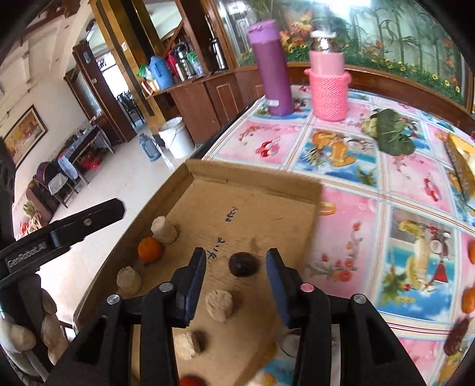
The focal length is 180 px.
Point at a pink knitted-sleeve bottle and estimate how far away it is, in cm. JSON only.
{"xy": [328, 86], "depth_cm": 24.6}
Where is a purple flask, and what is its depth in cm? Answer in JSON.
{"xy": [271, 68], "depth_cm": 28.1}
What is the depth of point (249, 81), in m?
1.106
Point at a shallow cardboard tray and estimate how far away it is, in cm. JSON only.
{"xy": [314, 193], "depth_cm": 18.6}
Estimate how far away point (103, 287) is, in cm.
17.9
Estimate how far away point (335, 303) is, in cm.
6.6
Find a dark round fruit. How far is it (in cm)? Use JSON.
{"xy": [243, 264], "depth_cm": 16.2}
